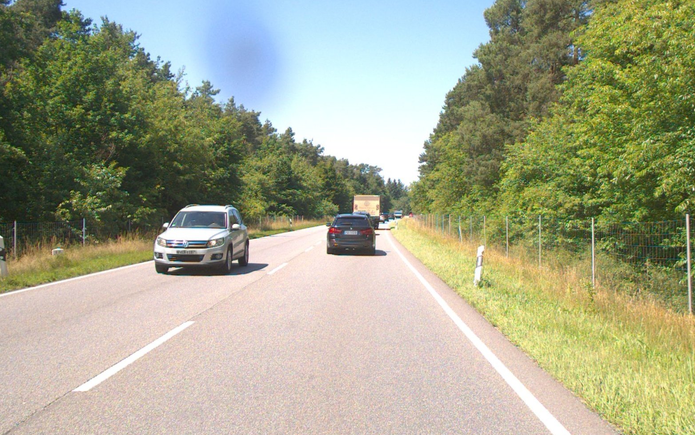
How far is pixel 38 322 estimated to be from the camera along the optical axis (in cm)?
988

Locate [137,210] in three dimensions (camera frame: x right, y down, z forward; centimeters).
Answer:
(-1017, -34, 3532)

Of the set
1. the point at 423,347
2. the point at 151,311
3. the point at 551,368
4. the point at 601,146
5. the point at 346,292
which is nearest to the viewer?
the point at 551,368

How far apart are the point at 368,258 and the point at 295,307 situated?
13.4 meters

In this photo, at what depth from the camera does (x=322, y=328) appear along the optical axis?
9632 millimetres

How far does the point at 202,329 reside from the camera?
9.42 m

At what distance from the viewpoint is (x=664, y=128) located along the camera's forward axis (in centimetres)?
1412

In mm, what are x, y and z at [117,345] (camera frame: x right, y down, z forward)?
(-2603, 1384, 8264)

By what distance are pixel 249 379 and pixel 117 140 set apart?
31.3 m

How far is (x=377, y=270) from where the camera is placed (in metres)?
19.7

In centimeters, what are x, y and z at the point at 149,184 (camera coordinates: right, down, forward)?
(-1056, -168, 3871)

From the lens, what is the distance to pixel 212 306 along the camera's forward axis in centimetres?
1171

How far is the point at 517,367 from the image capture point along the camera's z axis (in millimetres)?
7227

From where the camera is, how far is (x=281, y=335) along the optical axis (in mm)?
9084

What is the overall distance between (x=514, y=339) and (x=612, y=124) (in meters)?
12.2

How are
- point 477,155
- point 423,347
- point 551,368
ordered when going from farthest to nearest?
point 477,155
point 423,347
point 551,368

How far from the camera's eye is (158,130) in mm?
41203

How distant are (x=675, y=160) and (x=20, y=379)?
11220mm

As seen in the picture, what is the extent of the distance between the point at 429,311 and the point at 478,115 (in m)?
47.4

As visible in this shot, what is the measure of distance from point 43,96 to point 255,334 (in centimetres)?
2992

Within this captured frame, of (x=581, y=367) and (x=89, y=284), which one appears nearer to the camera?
(x=581, y=367)

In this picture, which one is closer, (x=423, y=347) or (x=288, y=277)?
(x=423, y=347)

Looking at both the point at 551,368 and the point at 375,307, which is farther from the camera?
the point at 375,307
